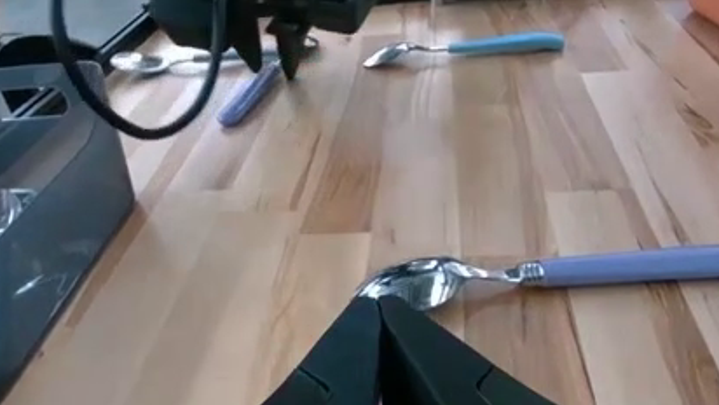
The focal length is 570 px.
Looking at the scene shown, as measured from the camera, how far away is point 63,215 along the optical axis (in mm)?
267

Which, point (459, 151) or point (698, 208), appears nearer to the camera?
point (698, 208)

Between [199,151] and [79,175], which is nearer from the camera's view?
[79,175]

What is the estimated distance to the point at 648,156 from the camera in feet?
1.044

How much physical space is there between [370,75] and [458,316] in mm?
263

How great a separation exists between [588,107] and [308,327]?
24.0 cm

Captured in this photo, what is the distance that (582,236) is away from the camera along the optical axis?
0.271m

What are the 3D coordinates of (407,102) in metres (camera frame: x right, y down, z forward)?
(0.033, -0.071, 0.407)

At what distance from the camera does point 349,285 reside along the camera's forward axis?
26.1 centimetres

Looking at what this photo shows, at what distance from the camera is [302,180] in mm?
339

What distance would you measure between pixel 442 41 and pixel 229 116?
0.649 feet

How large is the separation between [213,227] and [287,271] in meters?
0.061

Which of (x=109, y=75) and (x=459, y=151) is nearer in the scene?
(x=459, y=151)

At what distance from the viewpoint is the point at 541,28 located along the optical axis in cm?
48.8

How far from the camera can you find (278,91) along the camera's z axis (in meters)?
0.451

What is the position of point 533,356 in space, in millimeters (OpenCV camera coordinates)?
(66, 59, 217)

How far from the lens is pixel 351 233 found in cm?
29.3

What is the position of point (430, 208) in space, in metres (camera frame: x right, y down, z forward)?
(0.037, 0.003, 0.303)

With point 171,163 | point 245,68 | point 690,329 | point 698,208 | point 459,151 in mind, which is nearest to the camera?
point 690,329

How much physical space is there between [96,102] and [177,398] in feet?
0.559

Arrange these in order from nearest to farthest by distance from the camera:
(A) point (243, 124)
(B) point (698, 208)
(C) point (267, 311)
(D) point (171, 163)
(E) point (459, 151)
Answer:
(C) point (267, 311)
(B) point (698, 208)
(E) point (459, 151)
(D) point (171, 163)
(A) point (243, 124)

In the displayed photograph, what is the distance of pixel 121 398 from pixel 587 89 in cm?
33.7

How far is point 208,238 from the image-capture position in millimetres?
303
